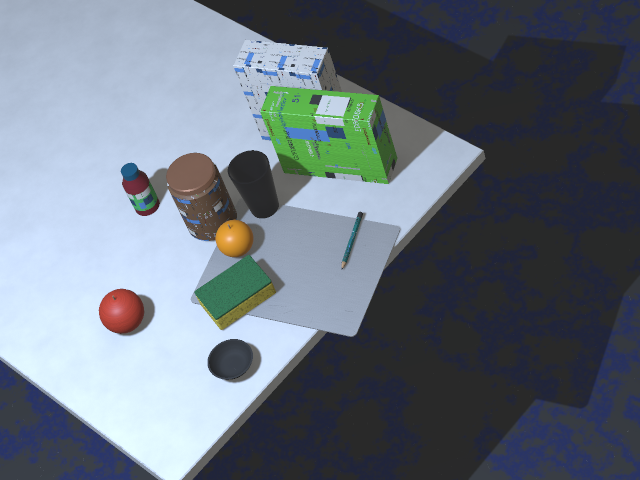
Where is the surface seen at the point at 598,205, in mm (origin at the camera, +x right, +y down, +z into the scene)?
(596, -74, 3461)

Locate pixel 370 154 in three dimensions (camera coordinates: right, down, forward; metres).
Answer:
(0.085, -0.144, 2.716)

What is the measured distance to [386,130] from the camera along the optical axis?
2.73 metres

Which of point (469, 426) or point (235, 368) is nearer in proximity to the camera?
point (235, 368)

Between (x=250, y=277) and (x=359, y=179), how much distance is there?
0.895 ft

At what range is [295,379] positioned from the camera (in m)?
3.37

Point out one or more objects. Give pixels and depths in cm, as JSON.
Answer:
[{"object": "bowl", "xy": [230, 359], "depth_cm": 262.8}, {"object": "jar", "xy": [200, 195], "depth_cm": 268.4}]

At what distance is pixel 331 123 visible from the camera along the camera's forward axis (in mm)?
2676

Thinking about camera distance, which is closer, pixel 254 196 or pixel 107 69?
pixel 254 196

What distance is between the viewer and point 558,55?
3.73 m

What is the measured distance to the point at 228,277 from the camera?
2682 millimetres

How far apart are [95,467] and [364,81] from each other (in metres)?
1.12

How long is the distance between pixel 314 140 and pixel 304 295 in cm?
26.7

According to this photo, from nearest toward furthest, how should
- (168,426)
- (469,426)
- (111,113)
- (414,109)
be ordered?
(168,426) → (111,113) → (469,426) → (414,109)

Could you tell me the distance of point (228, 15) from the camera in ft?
13.31

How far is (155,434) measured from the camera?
8.465 ft

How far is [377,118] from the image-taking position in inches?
105.40

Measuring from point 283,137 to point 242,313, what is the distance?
314mm
